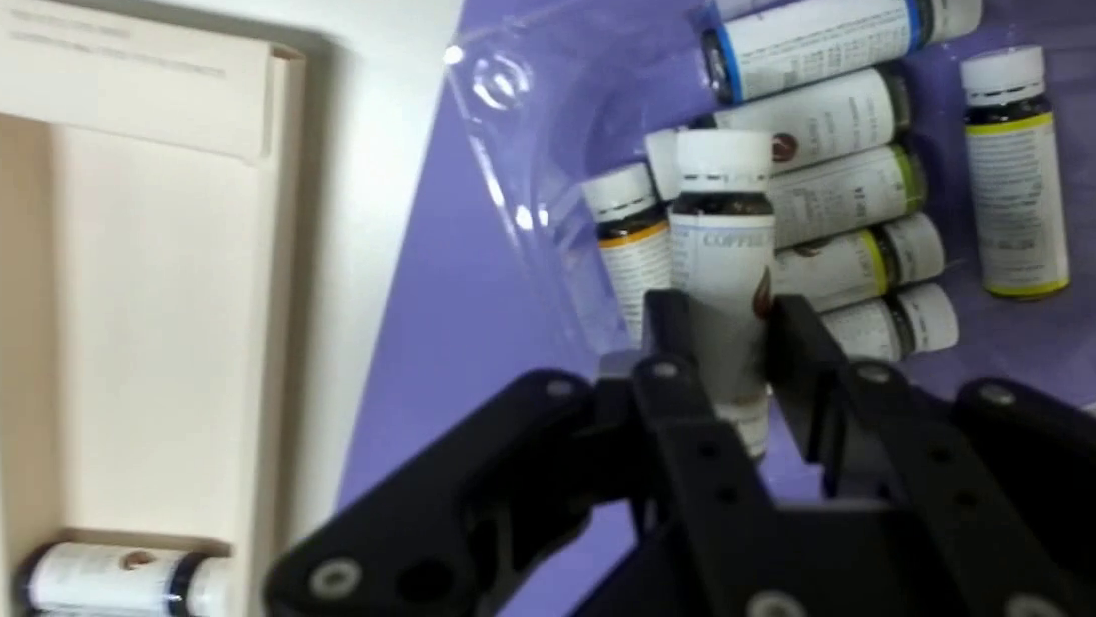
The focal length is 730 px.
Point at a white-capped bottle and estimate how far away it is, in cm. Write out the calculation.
Position in the image: (848, 268)
Endpoints: (849, 233), (867, 299)
Apparent size = √((867 - 849)² + (299 - 233)²) = 68 px
Real size ≈ 2.2 cm
Distance from the camera = focal length · real size / apparent size = 730 · 2.2 / 68 = 23.6 cm
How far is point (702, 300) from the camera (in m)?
0.17
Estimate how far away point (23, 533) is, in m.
0.27
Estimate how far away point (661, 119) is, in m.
0.25
